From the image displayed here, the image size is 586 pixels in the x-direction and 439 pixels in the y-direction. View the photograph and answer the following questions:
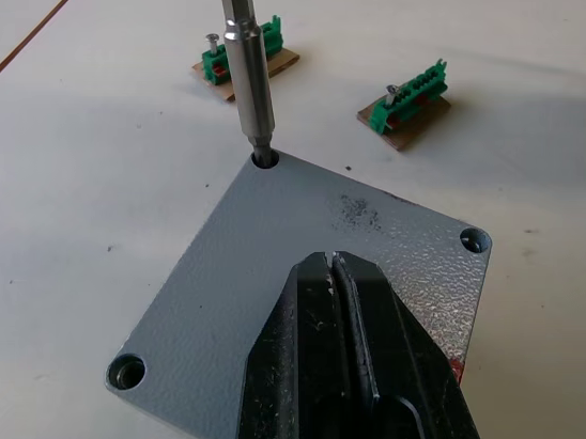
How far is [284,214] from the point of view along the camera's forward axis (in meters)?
0.111

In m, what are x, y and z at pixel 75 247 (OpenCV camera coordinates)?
(-0.086, 0.011, 0.164)

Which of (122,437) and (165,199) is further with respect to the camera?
(165,199)

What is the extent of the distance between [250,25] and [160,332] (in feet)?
0.239

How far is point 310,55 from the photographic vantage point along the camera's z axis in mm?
236

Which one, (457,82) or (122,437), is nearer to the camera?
(122,437)

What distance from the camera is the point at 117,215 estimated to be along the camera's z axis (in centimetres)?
17.3

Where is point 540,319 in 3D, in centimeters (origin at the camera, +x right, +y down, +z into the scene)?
(9.4, 3.8, 15.8)

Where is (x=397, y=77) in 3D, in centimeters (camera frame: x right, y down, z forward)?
(5.6, -7.7, 22.9)

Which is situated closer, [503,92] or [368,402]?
[368,402]

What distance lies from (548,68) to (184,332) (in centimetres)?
24.8

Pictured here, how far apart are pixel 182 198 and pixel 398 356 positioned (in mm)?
136

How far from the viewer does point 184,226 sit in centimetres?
17.2

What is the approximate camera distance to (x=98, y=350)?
0.143 meters

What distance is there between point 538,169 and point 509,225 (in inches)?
1.56

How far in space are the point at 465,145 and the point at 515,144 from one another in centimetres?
2.6

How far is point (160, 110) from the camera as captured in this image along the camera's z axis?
20.7 centimetres

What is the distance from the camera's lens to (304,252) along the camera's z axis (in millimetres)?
105

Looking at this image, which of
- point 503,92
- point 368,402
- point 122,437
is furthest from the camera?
point 503,92

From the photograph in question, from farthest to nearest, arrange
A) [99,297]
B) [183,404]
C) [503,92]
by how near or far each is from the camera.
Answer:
[503,92] > [99,297] > [183,404]

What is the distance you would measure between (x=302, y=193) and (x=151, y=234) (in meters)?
0.082

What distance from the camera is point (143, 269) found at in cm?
16.1

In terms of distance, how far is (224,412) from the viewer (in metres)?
0.087
